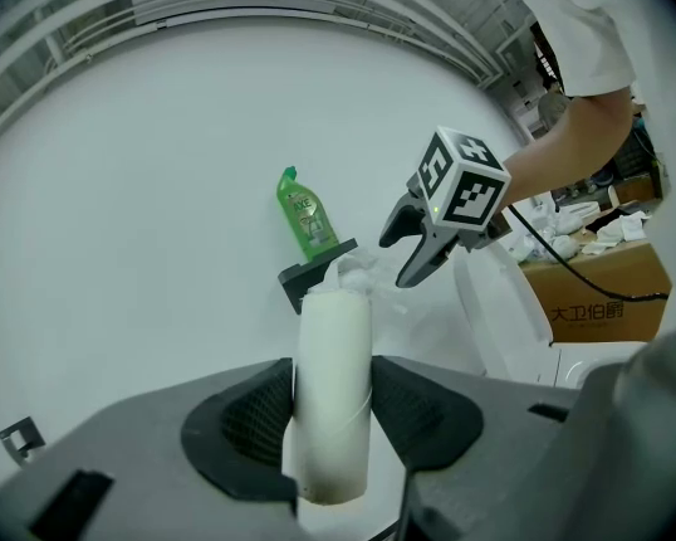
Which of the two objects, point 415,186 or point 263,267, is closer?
point 415,186

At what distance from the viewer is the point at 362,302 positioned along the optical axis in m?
0.10

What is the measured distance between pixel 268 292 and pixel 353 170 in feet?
1.42

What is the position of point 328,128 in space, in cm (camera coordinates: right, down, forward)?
(-2.8, -46.8, 53.6)

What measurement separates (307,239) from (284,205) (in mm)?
96

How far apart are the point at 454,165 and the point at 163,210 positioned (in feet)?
1.79

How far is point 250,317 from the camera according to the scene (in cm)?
38.2

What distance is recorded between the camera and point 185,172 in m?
0.36

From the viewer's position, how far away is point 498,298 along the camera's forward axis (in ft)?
1.65

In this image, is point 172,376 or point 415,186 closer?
point 415,186

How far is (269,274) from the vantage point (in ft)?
1.34

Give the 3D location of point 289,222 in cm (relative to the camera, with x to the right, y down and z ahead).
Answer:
(-10.9, -11.0, 41.0)

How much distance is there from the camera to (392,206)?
1.873 ft

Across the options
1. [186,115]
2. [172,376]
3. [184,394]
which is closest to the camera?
[184,394]

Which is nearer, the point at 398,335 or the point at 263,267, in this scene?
the point at 263,267

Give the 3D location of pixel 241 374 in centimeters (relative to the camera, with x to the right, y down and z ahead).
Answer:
(-3.8, 4.2, 6.6)

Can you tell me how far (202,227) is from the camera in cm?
36.7

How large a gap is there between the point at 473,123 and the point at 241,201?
1792mm

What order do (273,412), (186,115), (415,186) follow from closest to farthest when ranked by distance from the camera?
(273,412) → (415,186) → (186,115)

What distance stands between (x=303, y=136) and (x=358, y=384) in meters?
0.63

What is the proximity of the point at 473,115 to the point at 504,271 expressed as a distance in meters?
1.67

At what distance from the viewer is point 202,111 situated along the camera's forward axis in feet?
1.28

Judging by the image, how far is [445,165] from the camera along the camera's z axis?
5.78 inches
